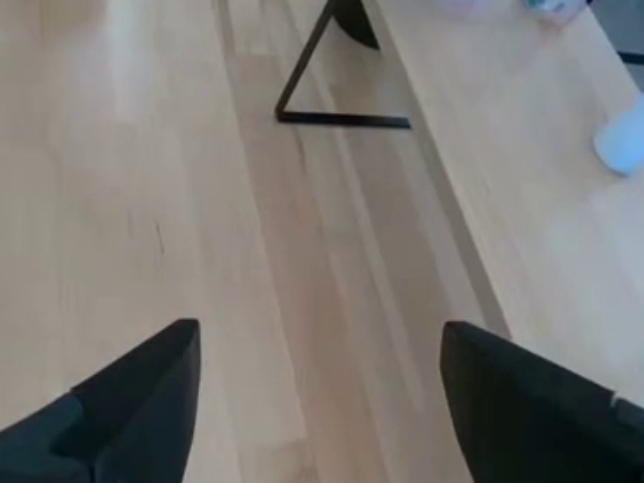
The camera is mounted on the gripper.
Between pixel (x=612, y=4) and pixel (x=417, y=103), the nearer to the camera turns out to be pixel (x=417, y=103).
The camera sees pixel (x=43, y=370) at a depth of 12.0 inches.
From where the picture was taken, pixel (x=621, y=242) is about 13.0 inches away.
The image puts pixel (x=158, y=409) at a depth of 3.0 inches.
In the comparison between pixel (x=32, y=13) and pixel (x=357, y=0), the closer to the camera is pixel (x=32, y=13).
